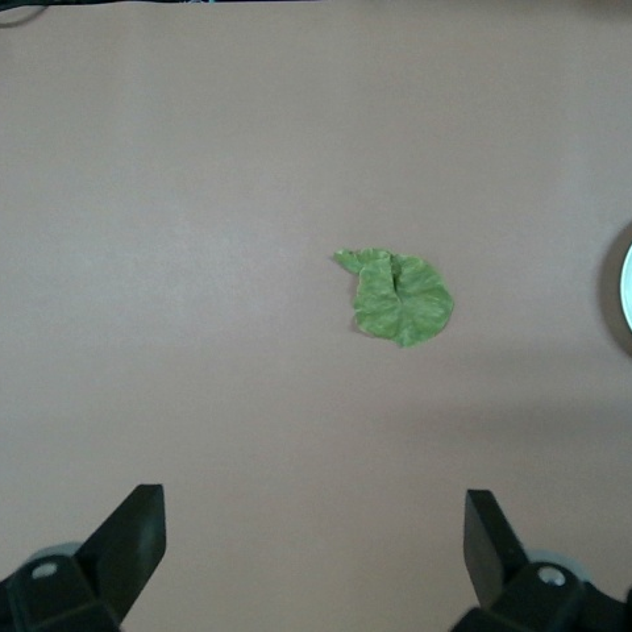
### depth from camera for the leaf near (403, 303)
Report lengths in cm. Digits only.
58.7

### Can I get the width of the leaf near (403, 303)? Report lengths in cm. Digits only.
10.5

